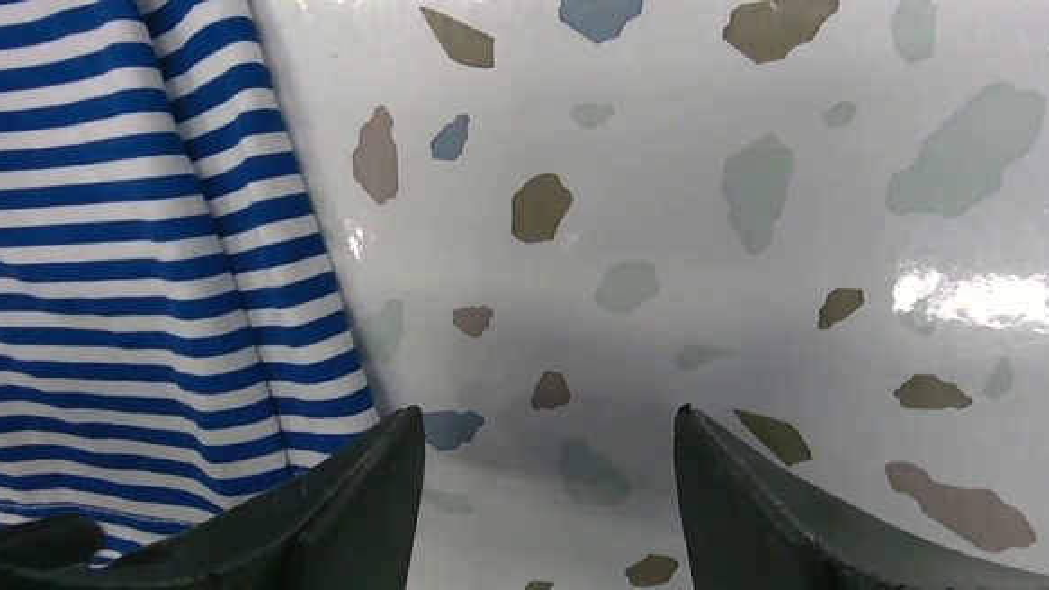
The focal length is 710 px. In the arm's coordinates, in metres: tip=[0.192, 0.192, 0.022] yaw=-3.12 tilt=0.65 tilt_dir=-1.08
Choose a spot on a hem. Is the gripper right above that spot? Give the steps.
Hem: at (162, 223)
Going straight down, the gripper lands at: (570, 400)
Gap right in the picture ~ -0.097 m
Gap up in the picture ~ 0.039 m
Picture right, in the arm's axes = (cos(yaw), sin(yaw)) = (cos(-3.12), sin(-3.12)) = (-1.000, -0.022)
Picture up, in the arm's axes = (-sin(yaw), cos(yaw)) = (0.022, -1.000)
Move = gap right * picture right + gap up * picture up = -0.097 * (-1.000, -0.022) + 0.039 * (0.022, -1.000) = (0.098, -0.037) m
New position = tip + move = (0.192, 0.192) + (0.098, -0.037) = (0.290, 0.155) m
Length of the move = sqrt(0.098**2 + (-0.037)**2) = 0.105 m
Lined up (within 0.02 m)? 0.105 >= 0.02, so no
